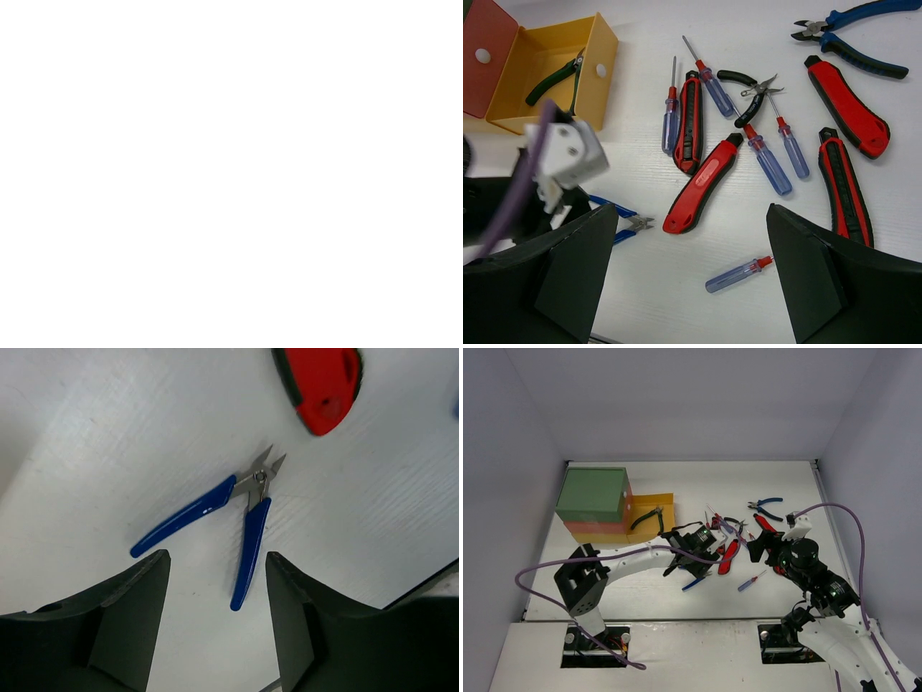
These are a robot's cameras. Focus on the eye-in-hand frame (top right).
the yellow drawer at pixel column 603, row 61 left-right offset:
5.7 inches to the left
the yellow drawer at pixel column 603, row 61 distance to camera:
18.2 inches
